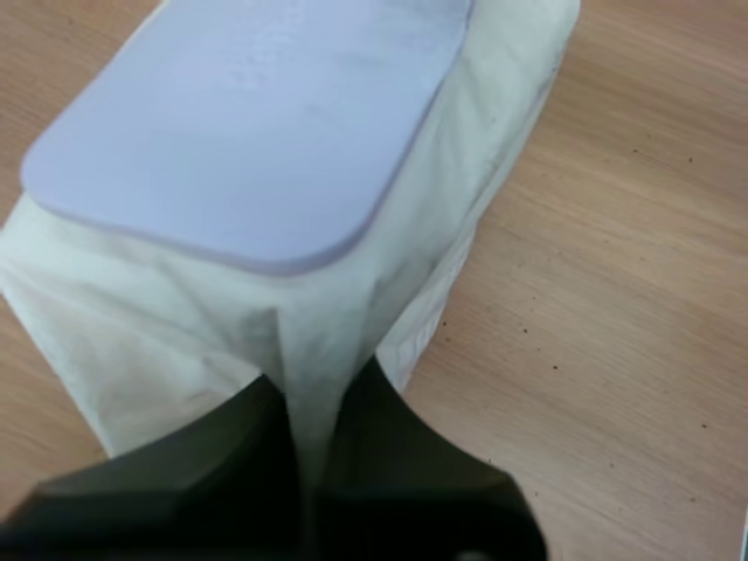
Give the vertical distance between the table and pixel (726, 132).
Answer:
roughly 0 inches
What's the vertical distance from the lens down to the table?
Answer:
roughly 6 inches
